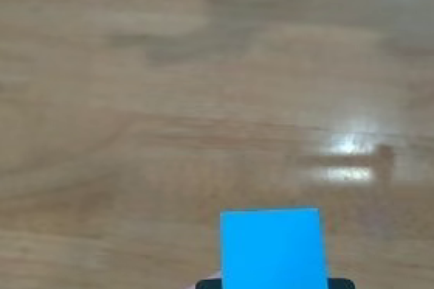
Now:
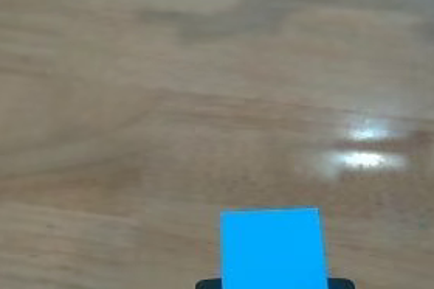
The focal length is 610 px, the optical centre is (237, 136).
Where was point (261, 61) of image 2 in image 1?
[229, 81]
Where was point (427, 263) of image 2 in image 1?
[391, 274]
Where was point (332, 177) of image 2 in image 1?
[299, 194]
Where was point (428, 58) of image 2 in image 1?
[391, 73]
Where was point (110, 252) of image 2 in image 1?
[83, 274]
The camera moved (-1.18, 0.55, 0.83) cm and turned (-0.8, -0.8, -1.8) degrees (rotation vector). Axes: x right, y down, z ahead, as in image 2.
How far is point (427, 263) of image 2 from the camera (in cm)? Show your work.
Match in image 1: (391, 274)
Lens distortion: small
Corrected for the turn = (391, 274) rotated by (0.8, 0.8, 1.8) degrees = (395, 270)
Shift in x = 395 - 427 = -32 px
Pixels from centre = 395 - 237 = 158 px
Depth = (focal length * move right - pixels from centre * move ahead) / shift = (610 * (-1.18) - 158 * 0.83) / (-32) = (-719.8 - 131.14) / (-32) = -850.94 / (-32) = 26.6 cm
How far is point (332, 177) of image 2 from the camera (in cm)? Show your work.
Match in image 1: (299, 194)
Lens distortion: small
Corrected for the turn = (299, 194) rotated by (0.8, 0.8, 1.8) degrees = (306, 188)
Shift in x = 306 - 332 = -26 px
Pixels from centre = 306 - 237 = 69 px
Depth = (focal length * move right - pixels from centre * move ahead) / shift = (610 * (-1.18) - 69 * 0.83) / (-26) = (-719.8 - 57.27) / (-26) = -777.07 / (-26) = 29.9 cm
